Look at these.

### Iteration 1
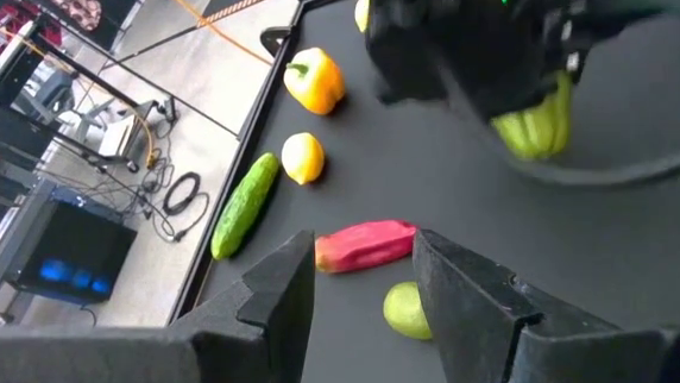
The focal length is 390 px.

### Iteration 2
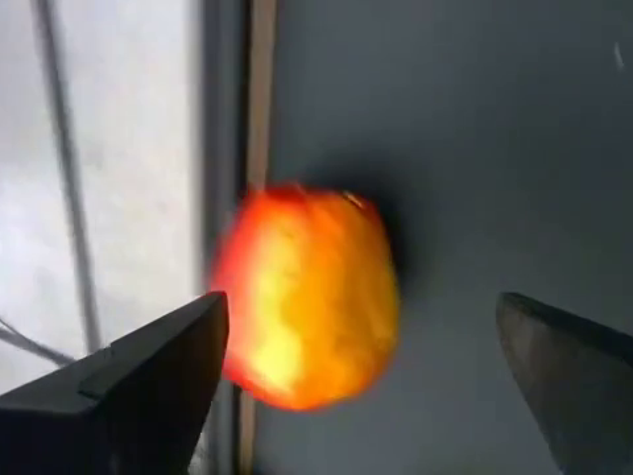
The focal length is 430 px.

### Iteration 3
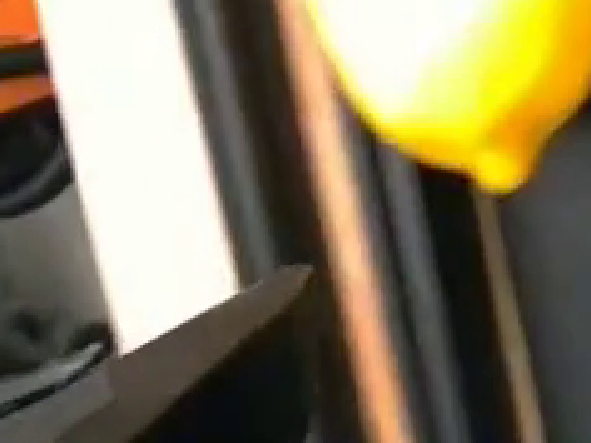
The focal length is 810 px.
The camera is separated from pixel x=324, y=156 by 18.3 cm.
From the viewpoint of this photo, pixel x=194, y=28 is 20.2 cm away.
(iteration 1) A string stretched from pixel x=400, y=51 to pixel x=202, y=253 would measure 46.6 cm.
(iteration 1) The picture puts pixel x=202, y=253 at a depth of 54.3 cm.
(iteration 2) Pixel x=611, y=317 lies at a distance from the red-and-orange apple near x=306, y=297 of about 12.5 cm.
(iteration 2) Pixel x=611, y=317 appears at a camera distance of 16.5 cm.
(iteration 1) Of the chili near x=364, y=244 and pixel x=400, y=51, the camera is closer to pixel x=400, y=51.
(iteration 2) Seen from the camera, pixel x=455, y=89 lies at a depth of 15.8 cm.
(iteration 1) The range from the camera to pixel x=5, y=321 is 222.1 cm.
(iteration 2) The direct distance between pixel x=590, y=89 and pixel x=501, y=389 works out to 13.3 cm.
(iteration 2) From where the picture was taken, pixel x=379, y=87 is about 16.8 cm away.
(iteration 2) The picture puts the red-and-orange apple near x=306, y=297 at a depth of 13.5 cm.
